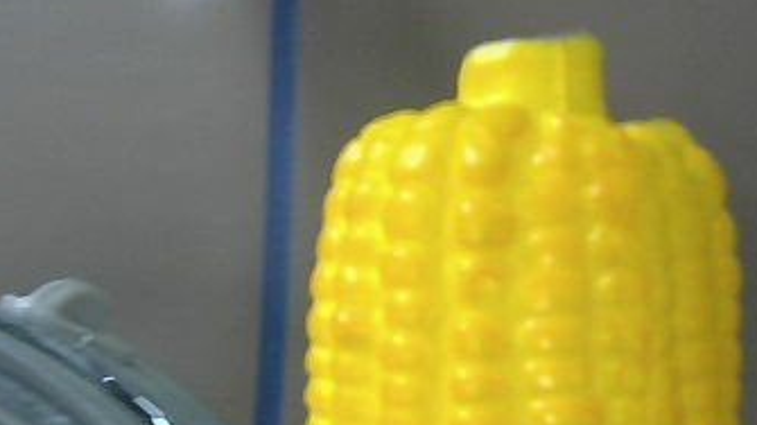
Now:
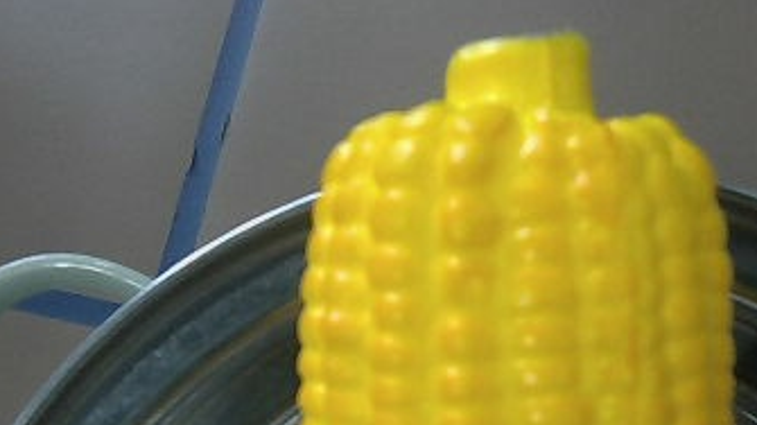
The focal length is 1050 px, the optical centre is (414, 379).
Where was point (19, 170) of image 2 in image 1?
out of view
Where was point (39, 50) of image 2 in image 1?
out of view
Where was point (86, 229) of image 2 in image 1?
out of view
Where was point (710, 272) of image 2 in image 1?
moved
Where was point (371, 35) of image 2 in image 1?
out of view
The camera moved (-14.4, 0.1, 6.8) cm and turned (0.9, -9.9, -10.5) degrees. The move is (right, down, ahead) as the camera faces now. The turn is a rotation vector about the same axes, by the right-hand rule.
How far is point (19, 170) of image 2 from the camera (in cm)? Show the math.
Same point in image 1: out of view, so can't triangulate
Estimated depth ≈ 36.7 cm
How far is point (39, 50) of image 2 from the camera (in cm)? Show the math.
Same point in image 1: out of view, so can't triangulate
Estimated depth ≈ 37.4 cm
